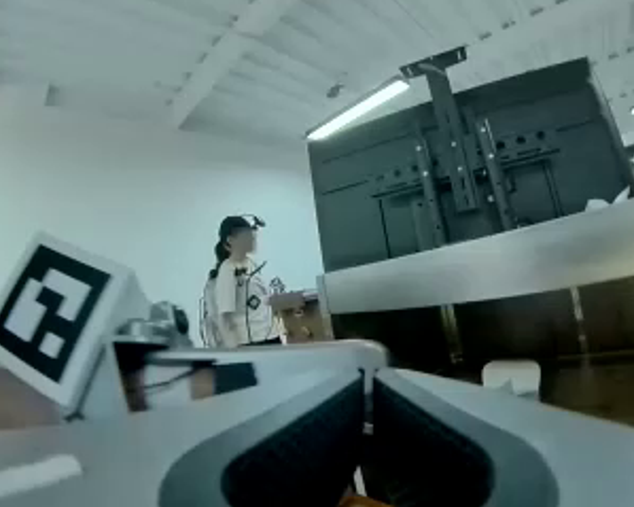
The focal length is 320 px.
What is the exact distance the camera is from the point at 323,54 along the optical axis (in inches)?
93.62

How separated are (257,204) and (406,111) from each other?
2439mm

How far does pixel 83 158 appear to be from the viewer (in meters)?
2.375

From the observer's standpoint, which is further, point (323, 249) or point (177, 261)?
point (177, 261)

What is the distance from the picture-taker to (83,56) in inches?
76.66

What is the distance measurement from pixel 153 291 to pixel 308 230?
1.754 metres

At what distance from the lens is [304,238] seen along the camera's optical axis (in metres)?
3.614

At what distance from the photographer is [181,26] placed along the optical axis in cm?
190.0

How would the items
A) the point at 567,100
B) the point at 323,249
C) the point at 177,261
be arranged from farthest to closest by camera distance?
the point at 177,261
the point at 323,249
the point at 567,100

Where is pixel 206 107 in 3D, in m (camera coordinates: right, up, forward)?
(-1.099, 1.374, 2.861)

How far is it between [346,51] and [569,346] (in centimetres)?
264.3

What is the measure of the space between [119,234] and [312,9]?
7.559 ft

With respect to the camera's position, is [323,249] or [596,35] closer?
[323,249]

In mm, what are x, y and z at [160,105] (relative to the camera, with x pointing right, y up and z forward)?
(-1503, 1328, 2696)

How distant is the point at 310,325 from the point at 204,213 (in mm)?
2550

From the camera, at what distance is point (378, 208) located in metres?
1.171

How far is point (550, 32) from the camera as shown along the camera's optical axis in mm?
2077

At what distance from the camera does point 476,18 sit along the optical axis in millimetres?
2066

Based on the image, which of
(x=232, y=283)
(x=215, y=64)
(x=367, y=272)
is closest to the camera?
(x=367, y=272)

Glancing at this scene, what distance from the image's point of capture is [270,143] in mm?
3587

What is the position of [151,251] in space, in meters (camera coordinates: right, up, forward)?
(-1.400, -0.007, 2.638)

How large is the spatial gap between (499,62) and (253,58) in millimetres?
2565
